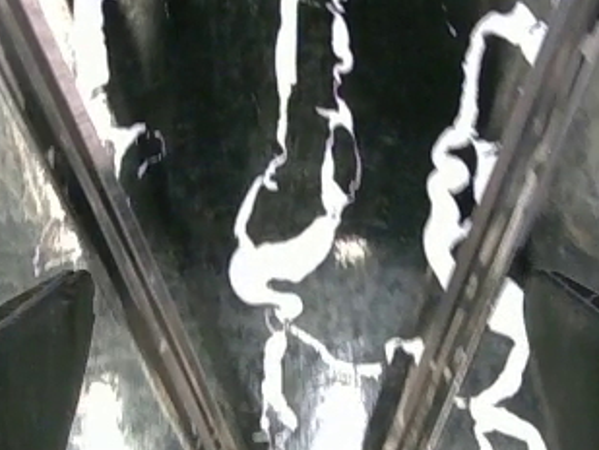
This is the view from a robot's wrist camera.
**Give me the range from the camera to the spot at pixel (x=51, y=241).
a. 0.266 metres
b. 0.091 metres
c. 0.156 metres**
c

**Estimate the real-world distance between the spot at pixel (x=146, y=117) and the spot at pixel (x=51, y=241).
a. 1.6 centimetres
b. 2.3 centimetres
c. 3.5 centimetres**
c

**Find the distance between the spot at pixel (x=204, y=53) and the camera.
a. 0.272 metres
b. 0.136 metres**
b

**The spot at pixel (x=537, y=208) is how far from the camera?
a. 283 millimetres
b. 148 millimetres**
b

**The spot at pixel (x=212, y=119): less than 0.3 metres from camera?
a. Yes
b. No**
a

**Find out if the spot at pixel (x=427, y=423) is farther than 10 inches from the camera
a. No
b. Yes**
a

